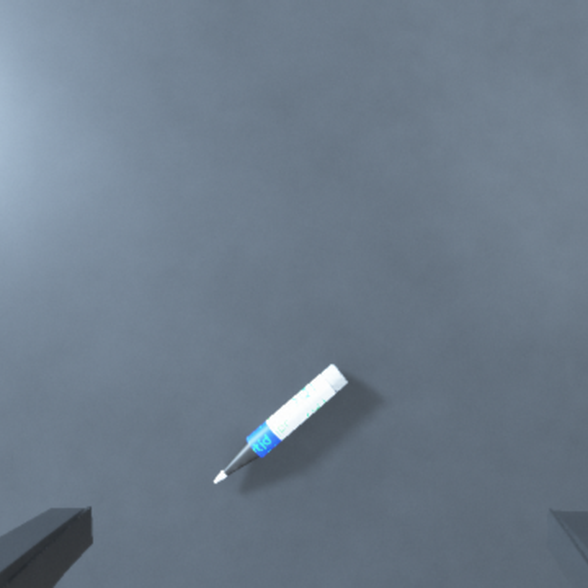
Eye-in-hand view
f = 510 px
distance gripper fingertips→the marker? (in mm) about 260 mm
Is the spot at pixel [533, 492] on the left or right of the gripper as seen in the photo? right
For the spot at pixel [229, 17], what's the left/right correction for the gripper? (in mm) left by 103 mm
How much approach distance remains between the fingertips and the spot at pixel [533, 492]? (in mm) about 267 mm
